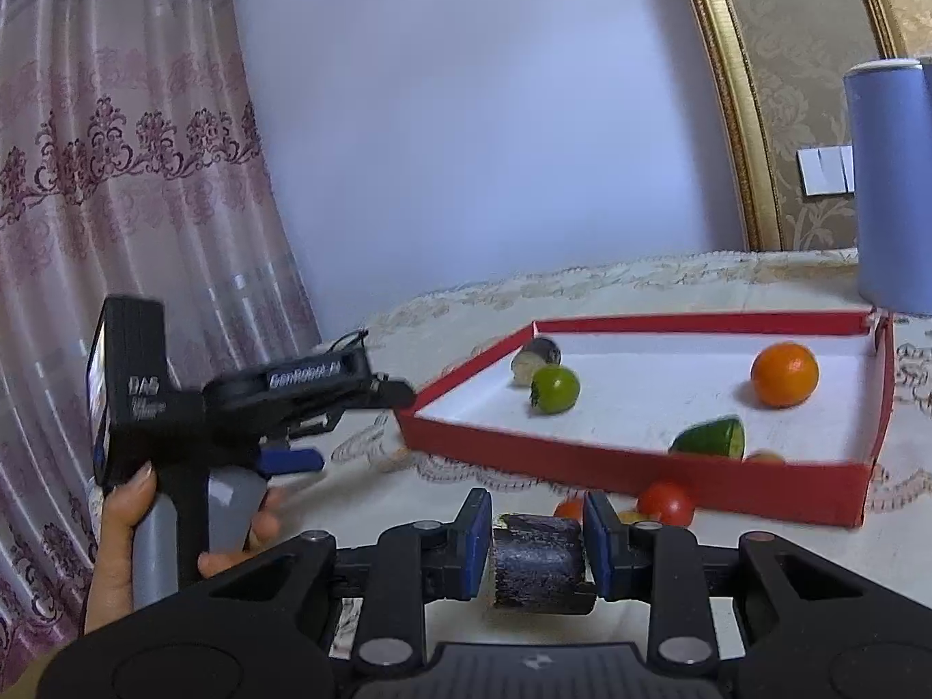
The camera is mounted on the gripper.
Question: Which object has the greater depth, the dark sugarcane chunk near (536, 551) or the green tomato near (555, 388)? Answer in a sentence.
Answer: Given the dark sugarcane chunk near (536, 551) and the green tomato near (555, 388), the farther one from the lens is the green tomato.

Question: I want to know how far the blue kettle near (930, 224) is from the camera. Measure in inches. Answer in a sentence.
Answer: In camera coordinates, the blue kettle near (930, 224) has a depth of 12.8 in.

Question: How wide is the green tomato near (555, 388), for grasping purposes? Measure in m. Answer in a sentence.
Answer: In reality, the green tomato near (555, 388) is 0.035 m wide.

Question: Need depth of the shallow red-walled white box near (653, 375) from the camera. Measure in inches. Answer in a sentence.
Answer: The shallow red-walled white box near (653, 375) lies at roughly 15.2 in from the camera.

